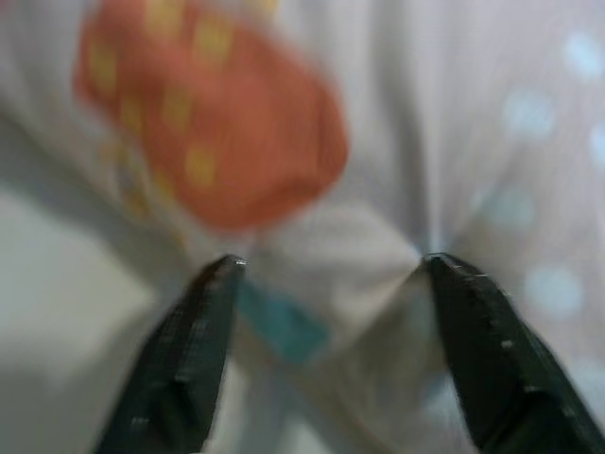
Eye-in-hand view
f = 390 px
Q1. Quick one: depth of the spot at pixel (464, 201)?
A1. It's about 104 millimeters away.

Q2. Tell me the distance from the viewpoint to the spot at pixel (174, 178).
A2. The depth is 107 millimeters.

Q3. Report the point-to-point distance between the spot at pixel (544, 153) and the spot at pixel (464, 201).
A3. Roughly 23 millimeters in a straight line.

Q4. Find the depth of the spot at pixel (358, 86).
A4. 100 millimeters, roughly.

